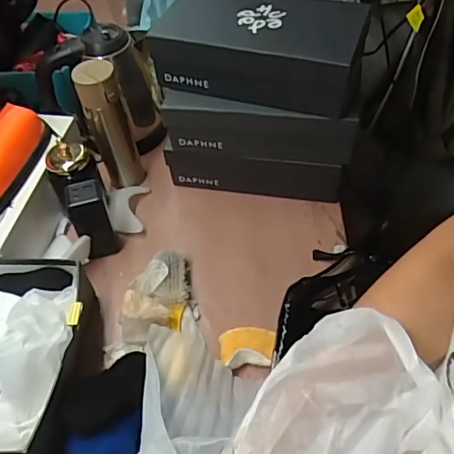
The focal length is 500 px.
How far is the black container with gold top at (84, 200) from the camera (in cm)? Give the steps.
Edge pixels: (56, 142), (94, 259)
True size ~ 19.5 cm
Size in pixels = sqrt((94 - 56)**2 + (259 - 142)**2) = 123 px
Depth = focal length * true size / size in pixels = 500 * 19.5 / 123 = 79.3 cm
